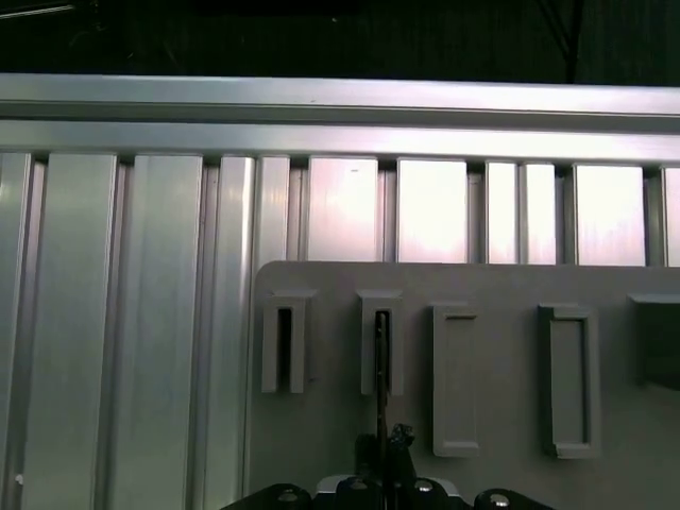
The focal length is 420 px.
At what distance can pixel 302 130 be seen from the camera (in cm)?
18.6

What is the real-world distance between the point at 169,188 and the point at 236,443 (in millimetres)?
114

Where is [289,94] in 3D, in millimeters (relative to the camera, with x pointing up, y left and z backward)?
(74, 22, -186)

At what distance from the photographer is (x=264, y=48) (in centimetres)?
100.2

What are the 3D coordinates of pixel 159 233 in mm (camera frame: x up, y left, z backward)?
(12, 78, -183)

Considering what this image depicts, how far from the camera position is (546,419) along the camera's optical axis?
6.63 inches

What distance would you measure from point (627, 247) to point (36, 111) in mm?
269

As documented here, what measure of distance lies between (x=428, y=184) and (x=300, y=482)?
0.450ft

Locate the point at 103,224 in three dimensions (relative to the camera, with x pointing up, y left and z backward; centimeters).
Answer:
(1.6, 10.3, -18.3)

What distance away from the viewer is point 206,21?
1.007 meters

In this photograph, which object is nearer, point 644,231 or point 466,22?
point 644,231

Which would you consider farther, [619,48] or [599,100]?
[619,48]

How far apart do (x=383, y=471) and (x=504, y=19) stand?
1.158 meters

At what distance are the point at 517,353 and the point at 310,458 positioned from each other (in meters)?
0.096

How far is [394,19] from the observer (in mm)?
1009

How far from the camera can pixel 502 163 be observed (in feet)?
0.615

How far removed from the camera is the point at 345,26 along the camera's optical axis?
1007mm

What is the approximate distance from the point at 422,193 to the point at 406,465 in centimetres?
10.9

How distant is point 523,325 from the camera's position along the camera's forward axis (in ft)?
0.576

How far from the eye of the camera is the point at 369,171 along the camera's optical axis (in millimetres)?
186

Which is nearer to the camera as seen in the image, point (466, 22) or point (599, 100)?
point (599, 100)
